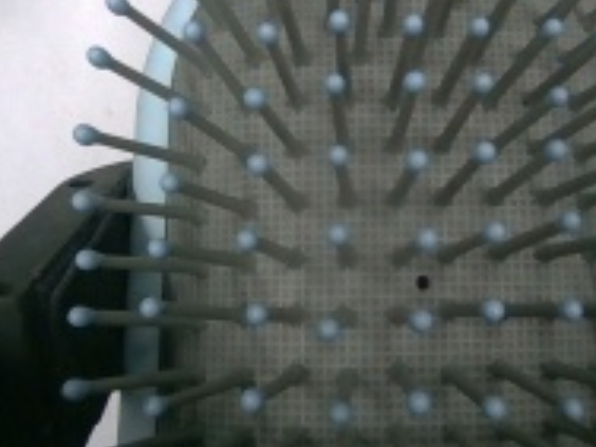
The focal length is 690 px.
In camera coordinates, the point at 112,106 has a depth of 158 mm.
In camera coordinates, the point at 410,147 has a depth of 81 mm.
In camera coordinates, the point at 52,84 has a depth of 159 mm.
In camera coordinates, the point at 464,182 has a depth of 79 mm.
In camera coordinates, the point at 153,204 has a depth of 75 mm.
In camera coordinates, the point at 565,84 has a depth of 82 mm.
